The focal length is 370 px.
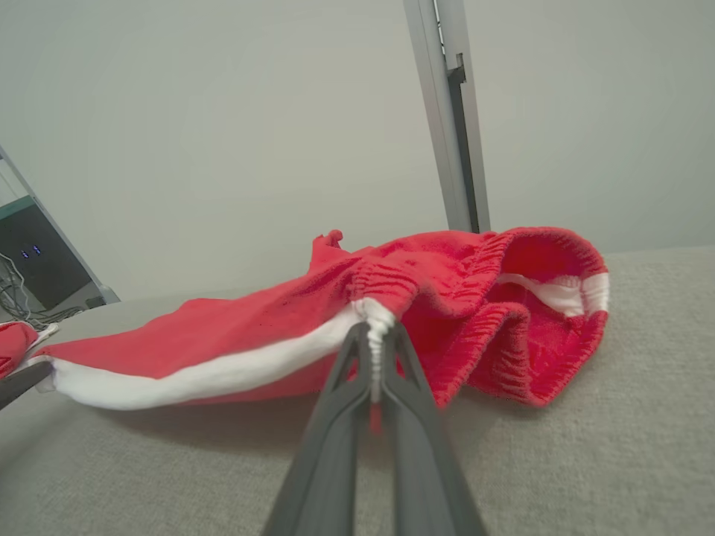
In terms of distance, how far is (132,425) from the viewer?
232 millimetres

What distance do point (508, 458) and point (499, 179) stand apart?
0.488 m

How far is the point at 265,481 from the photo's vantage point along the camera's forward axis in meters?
0.162

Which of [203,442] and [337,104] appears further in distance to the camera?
[337,104]

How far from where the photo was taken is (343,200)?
663 millimetres

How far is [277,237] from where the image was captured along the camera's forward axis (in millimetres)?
754

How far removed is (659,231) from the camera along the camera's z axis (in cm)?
50.6

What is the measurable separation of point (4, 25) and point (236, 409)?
3.112 ft

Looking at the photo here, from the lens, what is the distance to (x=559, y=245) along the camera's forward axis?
0.566 feet

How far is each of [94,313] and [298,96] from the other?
0.434 m

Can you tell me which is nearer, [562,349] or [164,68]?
[562,349]

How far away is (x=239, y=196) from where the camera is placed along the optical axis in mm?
734

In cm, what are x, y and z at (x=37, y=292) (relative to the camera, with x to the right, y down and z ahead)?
(-145.3, 11.4, 167.5)

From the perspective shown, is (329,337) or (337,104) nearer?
(329,337)

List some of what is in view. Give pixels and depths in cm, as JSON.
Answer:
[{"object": "upright post", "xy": [447, 112], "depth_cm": 54.2}]

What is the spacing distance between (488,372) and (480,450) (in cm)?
3.3

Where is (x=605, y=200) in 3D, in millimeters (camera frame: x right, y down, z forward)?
(352, -96, 515)

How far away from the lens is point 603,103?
0.462 meters
